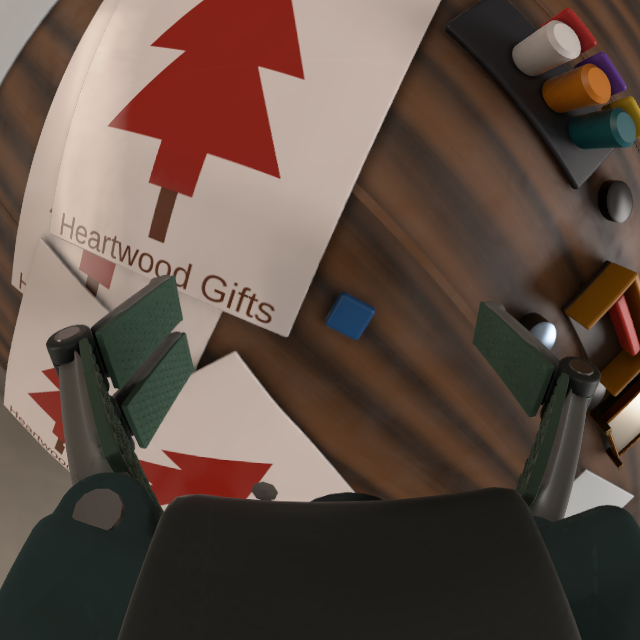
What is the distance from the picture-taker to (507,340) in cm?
13.8

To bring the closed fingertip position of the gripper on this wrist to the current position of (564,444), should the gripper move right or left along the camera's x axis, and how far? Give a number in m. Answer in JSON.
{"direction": "right", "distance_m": 0.069}

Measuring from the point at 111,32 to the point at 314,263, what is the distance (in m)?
0.24

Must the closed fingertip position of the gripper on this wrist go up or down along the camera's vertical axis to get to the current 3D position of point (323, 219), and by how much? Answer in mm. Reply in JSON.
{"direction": "up", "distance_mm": 63}

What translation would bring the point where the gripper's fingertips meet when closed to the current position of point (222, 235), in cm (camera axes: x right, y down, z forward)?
(-6.8, -5.6, 2.4)

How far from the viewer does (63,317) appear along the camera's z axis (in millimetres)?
233

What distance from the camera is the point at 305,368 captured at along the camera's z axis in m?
0.24

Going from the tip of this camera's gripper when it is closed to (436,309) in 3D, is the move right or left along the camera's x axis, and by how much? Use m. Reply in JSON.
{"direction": "right", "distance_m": 0.073}

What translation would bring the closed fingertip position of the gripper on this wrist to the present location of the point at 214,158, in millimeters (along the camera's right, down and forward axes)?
(-71, -102, 5)

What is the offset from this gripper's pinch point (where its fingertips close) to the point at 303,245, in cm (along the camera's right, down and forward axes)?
(-1.6, -4.8, 2.4)

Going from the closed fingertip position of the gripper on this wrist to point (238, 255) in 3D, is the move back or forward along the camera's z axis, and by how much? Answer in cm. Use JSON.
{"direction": "forward", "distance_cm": 2.9}

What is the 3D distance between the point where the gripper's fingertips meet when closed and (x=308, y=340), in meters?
0.06

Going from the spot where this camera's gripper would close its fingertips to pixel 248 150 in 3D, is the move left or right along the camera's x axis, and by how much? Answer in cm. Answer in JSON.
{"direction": "left", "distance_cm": 4.9}

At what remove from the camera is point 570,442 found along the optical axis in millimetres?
78

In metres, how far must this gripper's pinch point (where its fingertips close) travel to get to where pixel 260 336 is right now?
0.07

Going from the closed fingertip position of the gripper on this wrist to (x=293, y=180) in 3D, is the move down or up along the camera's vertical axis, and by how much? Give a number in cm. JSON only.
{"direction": "up", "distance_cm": 8.5}

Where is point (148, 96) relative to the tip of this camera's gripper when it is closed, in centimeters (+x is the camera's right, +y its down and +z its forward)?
(-11.9, -15.0, -1.1)

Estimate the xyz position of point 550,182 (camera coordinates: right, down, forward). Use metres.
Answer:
(0.157, -0.094, 0.175)

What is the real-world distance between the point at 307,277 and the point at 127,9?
247 mm

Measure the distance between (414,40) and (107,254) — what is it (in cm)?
25.4
